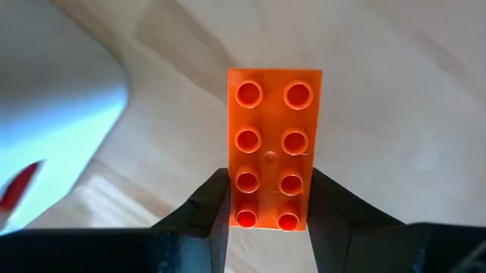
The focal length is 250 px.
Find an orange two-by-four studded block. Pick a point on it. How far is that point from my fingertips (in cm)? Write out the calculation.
Where the fingertips would meet: at (267, 181), depth ≈ 11.0 cm
Orange two-by-four studded block: at (274, 95), depth ≈ 8.1 cm
Forward = object depth − fingertip depth = 8.1 − 11.0 = -2.9 cm
Right of the fingertips ≈ 0.0 cm
Down from the fingertips ≈ -3.3 cm
Total distance = √(forward² + right² + down²) = √((-2.9)² + 0.0² + (-3.3)²) = 4.4 cm
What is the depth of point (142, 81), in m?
0.142
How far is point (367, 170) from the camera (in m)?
0.140
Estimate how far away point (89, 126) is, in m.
0.120
